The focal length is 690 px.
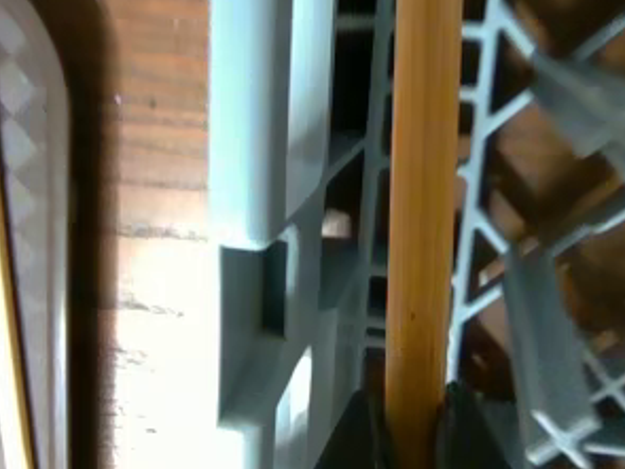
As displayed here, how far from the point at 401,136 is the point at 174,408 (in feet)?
0.601

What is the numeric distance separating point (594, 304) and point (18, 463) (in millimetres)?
201

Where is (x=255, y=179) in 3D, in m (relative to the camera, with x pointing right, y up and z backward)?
(-0.008, 0.008, -0.106)

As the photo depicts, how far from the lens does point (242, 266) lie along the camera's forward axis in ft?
0.383

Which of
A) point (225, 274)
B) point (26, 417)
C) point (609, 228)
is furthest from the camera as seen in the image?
point (26, 417)

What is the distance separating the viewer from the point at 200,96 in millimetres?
207

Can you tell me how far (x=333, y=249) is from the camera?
0.591 ft

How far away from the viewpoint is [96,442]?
0.253m

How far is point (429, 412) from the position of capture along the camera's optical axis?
0.087 m

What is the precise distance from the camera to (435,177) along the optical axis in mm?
83

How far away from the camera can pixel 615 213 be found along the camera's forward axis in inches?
6.79

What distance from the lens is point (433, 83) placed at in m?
0.080

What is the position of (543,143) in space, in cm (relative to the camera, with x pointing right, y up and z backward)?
(6.5, 2.6, -18.6)

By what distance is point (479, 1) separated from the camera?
173 mm

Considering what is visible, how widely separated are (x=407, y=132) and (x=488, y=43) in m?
0.099

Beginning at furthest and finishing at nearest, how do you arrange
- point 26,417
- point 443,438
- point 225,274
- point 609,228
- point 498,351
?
point 26,417
point 498,351
point 609,228
point 225,274
point 443,438

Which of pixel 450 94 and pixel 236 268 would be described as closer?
pixel 450 94

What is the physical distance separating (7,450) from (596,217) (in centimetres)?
21.1

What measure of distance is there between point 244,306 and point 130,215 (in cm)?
11.5

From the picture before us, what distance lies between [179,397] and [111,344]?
0.094 ft

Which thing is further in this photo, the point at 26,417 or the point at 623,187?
the point at 26,417

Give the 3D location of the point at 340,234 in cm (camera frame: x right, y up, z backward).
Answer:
(0.8, 0.0, -19.1)
